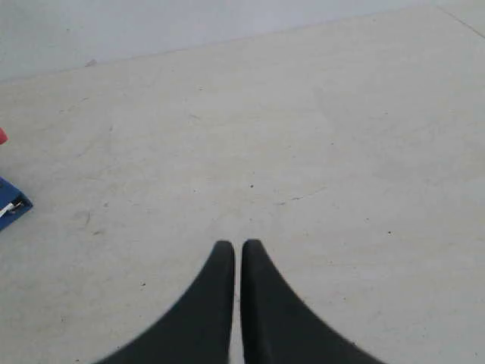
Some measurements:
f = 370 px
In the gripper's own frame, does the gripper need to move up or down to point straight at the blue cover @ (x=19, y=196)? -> down
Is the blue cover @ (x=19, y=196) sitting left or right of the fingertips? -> left
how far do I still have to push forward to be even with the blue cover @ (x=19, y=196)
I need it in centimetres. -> approximately 25cm
